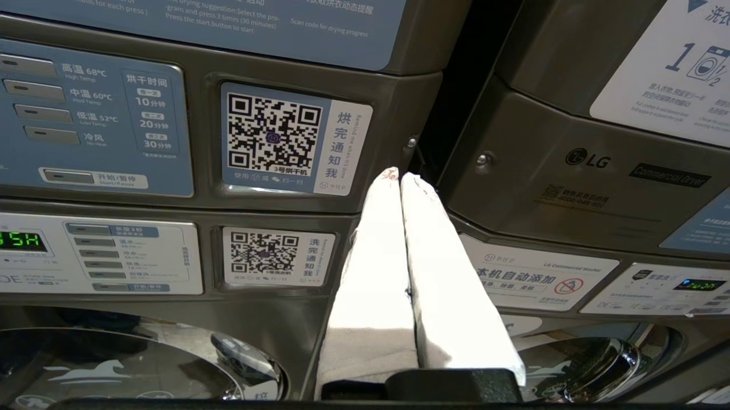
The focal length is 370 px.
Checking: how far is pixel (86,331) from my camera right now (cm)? Approximately 44.0 centimeters
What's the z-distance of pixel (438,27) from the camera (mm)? Approximately 234 millimeters
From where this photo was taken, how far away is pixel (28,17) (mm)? Approximately 190 millimeters
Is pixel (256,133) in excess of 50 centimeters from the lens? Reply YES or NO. NO
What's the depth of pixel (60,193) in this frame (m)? Approximately 0.266 meters
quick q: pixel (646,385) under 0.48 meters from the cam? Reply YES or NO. NO
